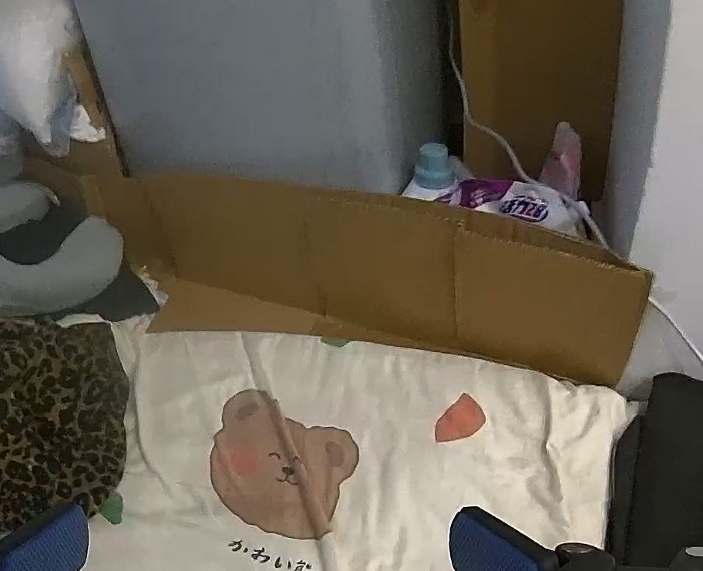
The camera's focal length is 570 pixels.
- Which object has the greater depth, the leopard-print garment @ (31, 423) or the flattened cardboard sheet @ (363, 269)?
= flattened cardboard sheet
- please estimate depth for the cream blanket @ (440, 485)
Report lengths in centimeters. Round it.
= 62
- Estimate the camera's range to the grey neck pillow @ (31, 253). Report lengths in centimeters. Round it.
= 82
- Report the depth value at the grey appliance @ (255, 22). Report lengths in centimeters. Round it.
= 68
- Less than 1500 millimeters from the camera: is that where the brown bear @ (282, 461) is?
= Yes
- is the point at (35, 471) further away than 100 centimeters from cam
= No
